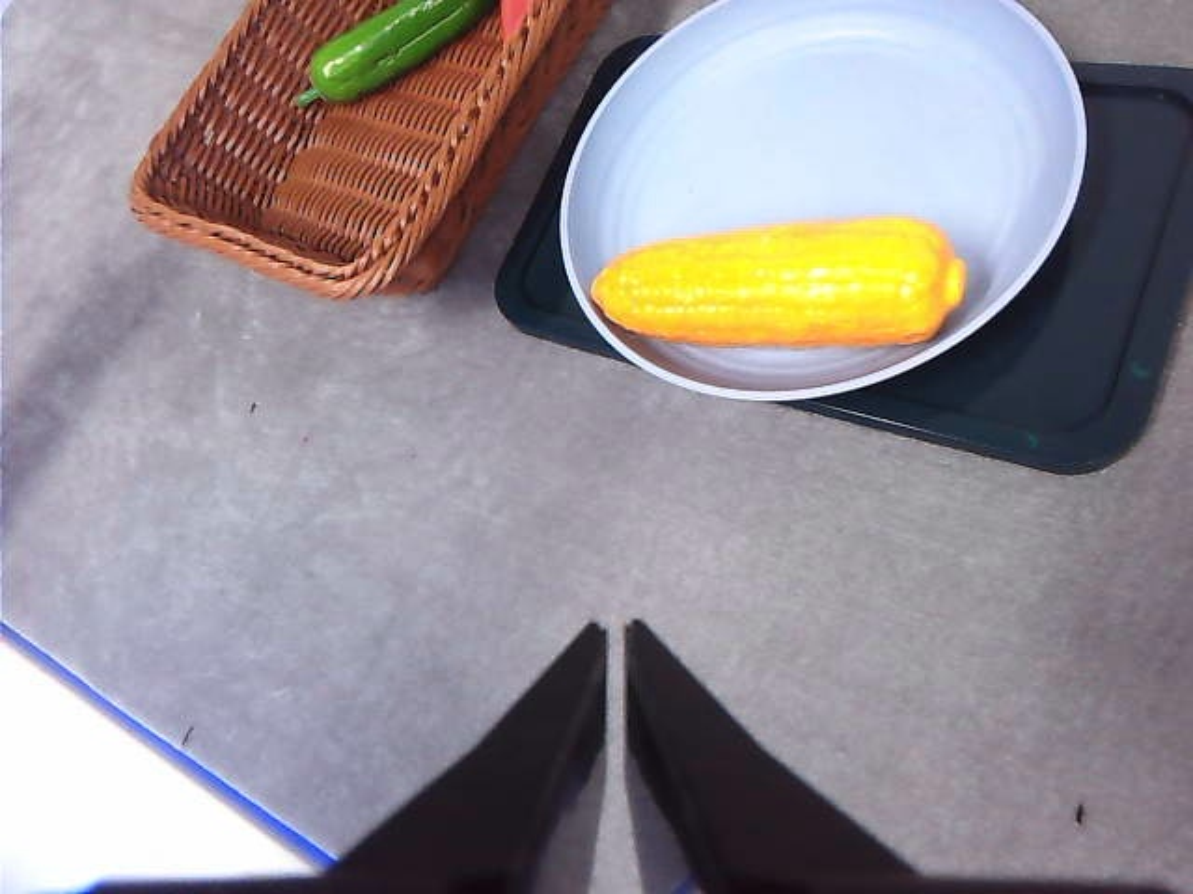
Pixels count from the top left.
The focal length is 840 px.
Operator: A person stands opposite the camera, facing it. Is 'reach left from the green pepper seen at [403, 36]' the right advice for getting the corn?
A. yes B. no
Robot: A. yes
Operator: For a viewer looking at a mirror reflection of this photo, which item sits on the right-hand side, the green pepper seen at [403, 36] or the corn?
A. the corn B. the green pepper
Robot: B. the green pepper
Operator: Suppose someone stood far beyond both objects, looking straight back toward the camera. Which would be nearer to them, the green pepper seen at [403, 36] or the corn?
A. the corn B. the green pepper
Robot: B. the green pepper
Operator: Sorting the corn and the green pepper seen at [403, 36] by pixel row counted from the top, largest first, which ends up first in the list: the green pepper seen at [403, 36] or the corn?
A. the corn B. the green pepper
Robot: A. the corn
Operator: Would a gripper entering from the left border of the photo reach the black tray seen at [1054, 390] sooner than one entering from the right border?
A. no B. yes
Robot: A. no
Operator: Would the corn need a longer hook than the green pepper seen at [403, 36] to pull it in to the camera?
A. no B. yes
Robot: A. no
